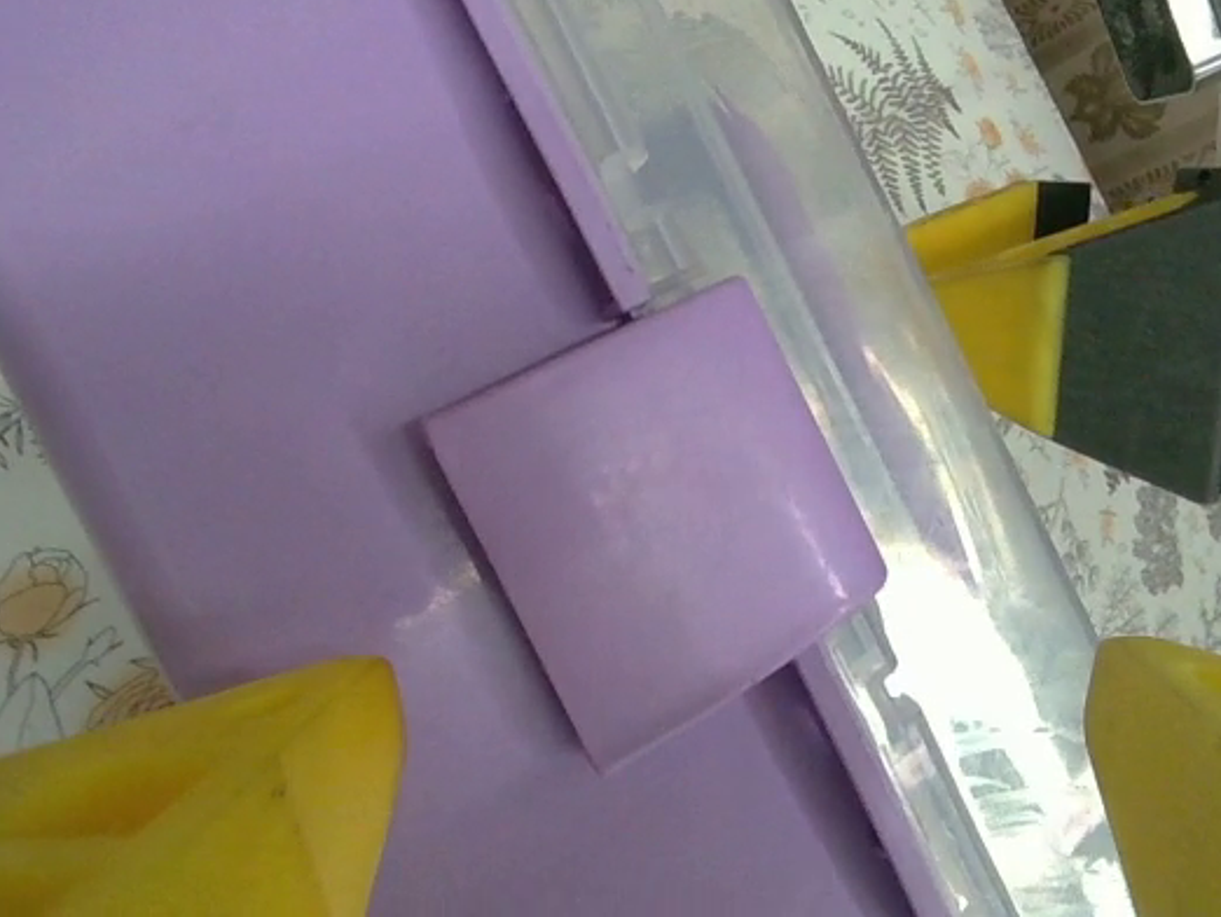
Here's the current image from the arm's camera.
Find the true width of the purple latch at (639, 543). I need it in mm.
around 41 millimeters

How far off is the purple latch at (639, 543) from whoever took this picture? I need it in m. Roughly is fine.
around 0.10 meters

